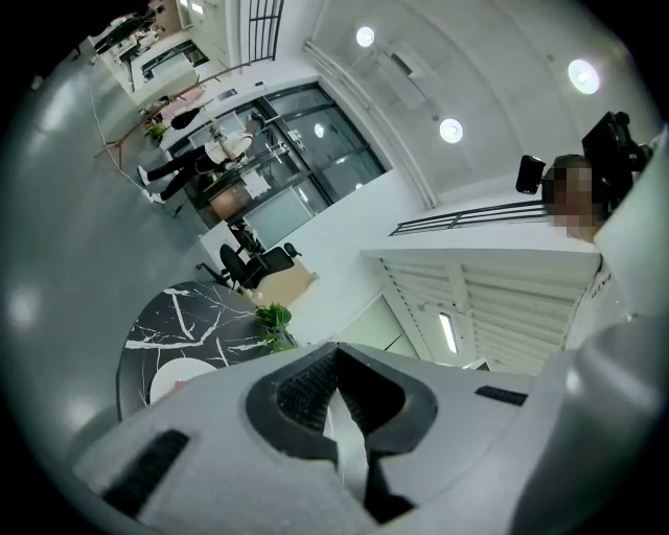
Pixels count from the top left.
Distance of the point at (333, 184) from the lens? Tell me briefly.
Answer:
3.59 meters.
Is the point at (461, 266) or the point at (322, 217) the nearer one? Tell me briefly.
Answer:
Going with the point at (461, 266).
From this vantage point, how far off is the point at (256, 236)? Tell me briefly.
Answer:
Around 2.91 meters.
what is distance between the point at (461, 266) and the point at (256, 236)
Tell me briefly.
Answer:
I'd say 3.49 meters.
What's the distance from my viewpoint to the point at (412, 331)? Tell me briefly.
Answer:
The camera is 4.30 meters from the point at (412, 331).
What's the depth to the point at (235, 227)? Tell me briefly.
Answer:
It's roughly 2.53 meters from the lens.
